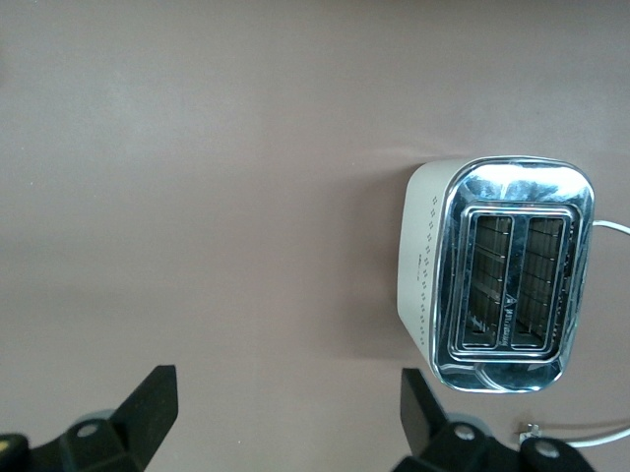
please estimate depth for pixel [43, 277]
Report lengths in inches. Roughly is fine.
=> 22 in.
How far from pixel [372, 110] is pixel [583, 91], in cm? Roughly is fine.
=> 29 cm.
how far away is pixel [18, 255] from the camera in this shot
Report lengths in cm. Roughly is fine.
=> 54 cm.
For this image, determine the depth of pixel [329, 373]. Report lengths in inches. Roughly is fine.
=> 23 in.
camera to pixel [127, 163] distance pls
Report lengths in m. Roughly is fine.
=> 0.52 m.
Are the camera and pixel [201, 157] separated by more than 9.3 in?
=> Yes.
